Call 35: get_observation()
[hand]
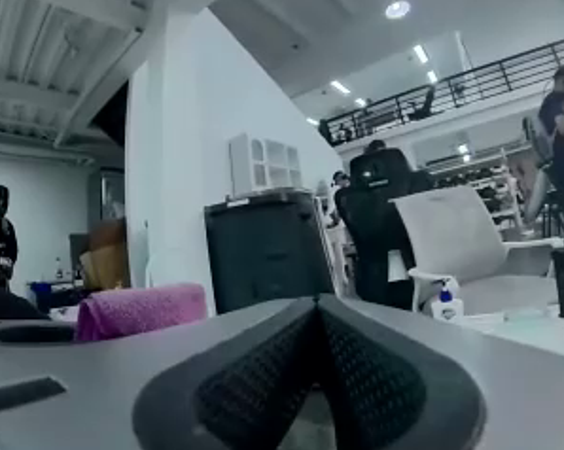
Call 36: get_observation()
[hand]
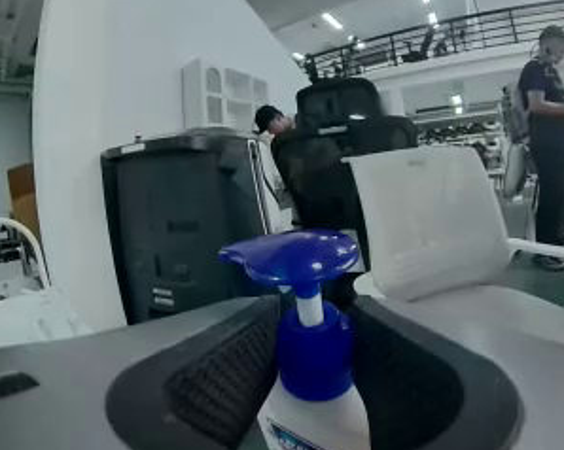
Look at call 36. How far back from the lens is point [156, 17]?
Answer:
About 1.96 metres
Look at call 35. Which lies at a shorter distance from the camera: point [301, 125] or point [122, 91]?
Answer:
Point [122, 91]
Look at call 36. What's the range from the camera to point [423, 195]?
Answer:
About 0.76 metres
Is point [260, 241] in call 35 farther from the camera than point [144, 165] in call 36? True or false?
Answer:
True
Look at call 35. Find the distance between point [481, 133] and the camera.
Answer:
About 4.82 metres
